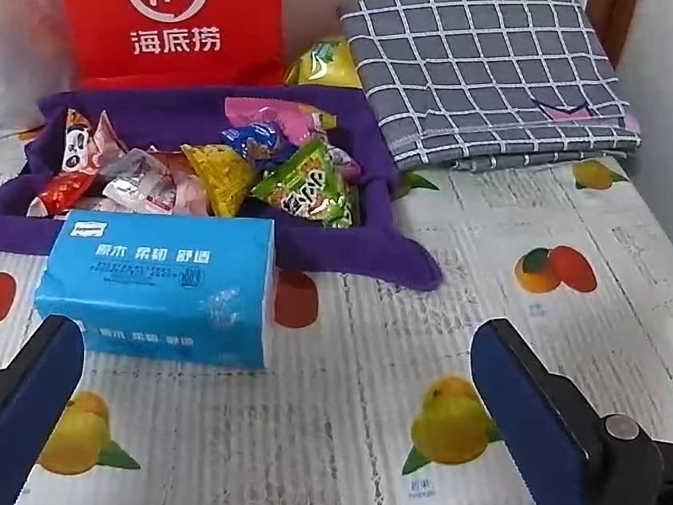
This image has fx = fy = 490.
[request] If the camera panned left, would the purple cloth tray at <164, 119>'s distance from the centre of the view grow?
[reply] no
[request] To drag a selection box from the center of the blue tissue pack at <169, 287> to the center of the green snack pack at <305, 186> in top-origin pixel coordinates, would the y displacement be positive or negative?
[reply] negative
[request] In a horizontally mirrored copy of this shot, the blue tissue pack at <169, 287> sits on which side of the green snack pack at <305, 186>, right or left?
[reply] right
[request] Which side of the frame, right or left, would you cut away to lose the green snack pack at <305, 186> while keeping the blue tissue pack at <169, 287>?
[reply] right
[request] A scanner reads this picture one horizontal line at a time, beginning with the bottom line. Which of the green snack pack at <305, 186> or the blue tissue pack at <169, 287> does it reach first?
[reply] the blue tissue pack
